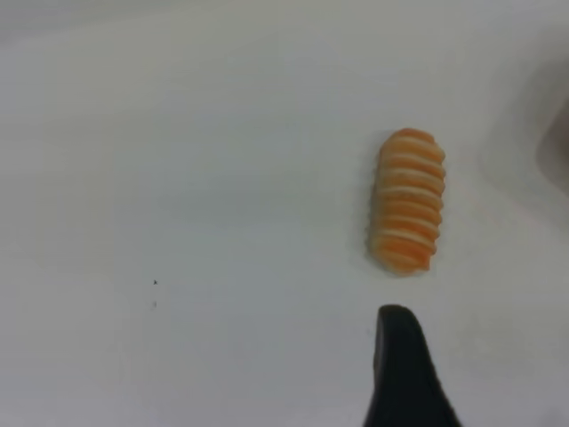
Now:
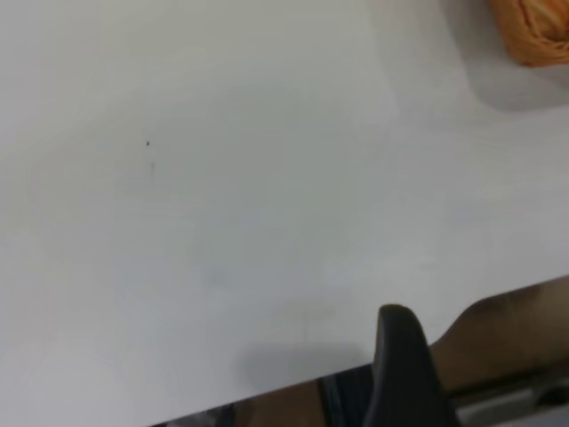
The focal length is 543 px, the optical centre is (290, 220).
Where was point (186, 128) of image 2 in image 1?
[195, 274]
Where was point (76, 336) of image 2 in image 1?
out of view
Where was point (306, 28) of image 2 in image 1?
[327, 211]
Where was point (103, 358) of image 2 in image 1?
out of view
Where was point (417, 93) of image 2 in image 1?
[418, 295]
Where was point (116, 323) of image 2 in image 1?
out of view
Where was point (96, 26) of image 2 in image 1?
[139, 163]
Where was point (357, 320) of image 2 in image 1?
out of view
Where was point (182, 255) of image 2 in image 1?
[156, 402]
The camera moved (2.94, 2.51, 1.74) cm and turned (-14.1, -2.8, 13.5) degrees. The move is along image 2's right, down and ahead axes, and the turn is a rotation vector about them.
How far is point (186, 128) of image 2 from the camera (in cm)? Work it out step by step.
Match in image 1: (195, 274)
Lens distortion: small
Without the rotation = (195, 274) rotated by (14.1, 2.8, -13.5) degrees = (221, 159)
Parallax in x = 221 - 186 = 35 px
Pixels from centre = 221 - 290 = -69 px
Depth = (focal length * move right - pixels from centre * move ahead) / parallax = (543 * 2.94 - (-69) * 1.74) / 35 = (1596.42 - (-120.06)) / 35 = 1716.48 / 35 = 49.0 cm
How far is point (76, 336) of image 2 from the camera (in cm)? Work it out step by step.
Match in image 1: out of view, so can't triangulate
Depth by eye: about 45.8 cm
